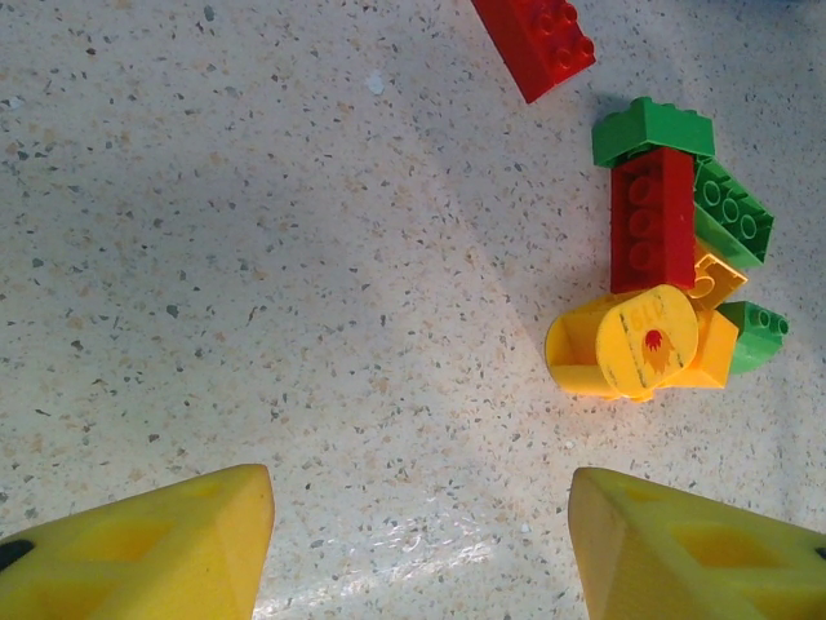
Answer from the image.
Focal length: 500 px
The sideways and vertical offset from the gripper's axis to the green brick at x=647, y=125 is 10 cm to the right and 4 cm up.
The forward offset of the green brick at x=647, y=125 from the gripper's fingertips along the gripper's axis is 17 cm.
